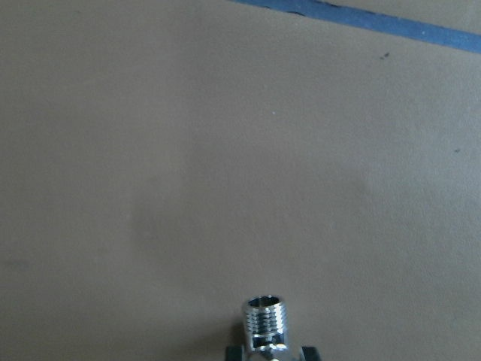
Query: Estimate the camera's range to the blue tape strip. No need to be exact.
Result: Measured from the camera, the blue tape strip is 190 millimetres away.
